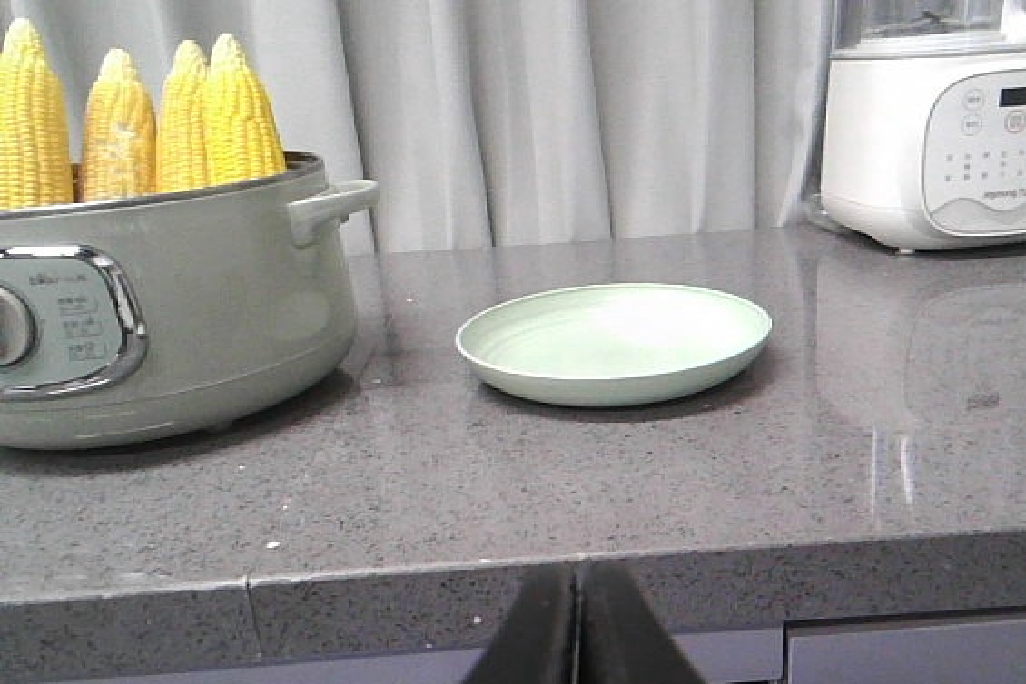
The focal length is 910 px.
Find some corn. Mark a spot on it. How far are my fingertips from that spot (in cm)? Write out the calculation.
Where the fingertips would meet: pixel (578, 637), depth: about 12.0 cm
Corn: pixel (244, 149), depth: about 56.1 cm
Ahead = object depth - fingertip depth = 56.1 - 12.0 = 44.1 cm
Right of the fingertips: about -20.4 cm
Down from the fingertips: about -19.0 cm
Distance = sqrt(ahead^2 + right^2 + down^2) = sqrt(44.1^2 + (-20.4)^2 + (-19.0)^2) = 52.2 cm
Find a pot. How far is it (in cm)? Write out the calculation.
Position in the image: (164, 312)
Edges: (163, 194), (212, 426)
Size in the image = sqrt((212 - 163)^2 + (426 - 194)^2) = 237 px
Physical size: about 12.3 cm
Depth = focal length * physical size / size in the image = 910 * 12.3 / 237 = 47.2 cm
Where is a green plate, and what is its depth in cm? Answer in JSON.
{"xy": [600, 345], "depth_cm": 60.4}
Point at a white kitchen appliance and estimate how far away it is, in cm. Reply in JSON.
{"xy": [963, 100], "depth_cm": 72.7}
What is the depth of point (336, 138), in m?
0.918
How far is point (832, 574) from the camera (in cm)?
38.2
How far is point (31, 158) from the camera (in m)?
0.551
